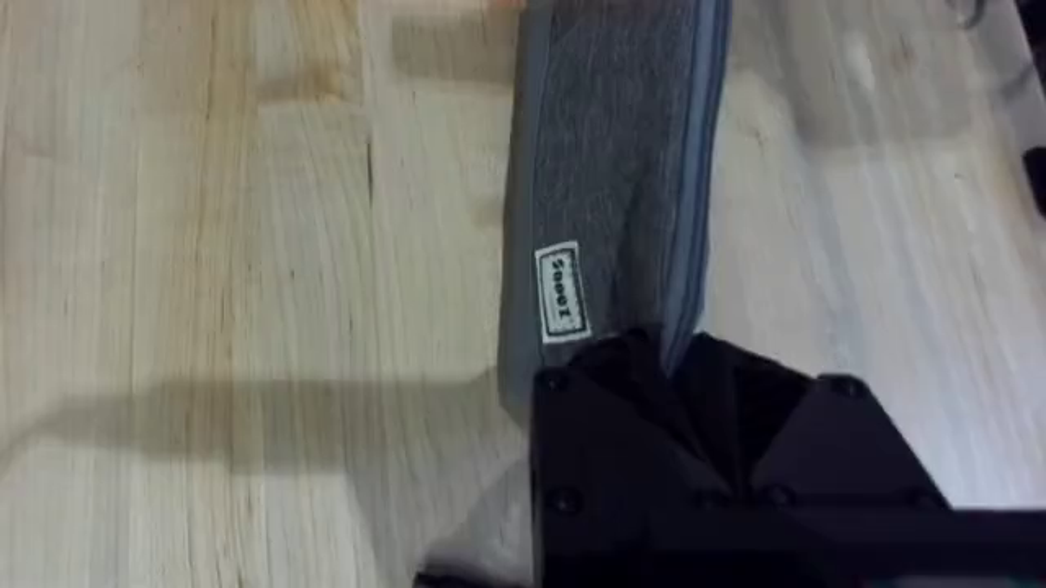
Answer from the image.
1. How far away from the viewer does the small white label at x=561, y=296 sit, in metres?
0.232 m
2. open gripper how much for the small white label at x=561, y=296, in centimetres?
1.6 cm
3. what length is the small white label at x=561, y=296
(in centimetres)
3.8 cm
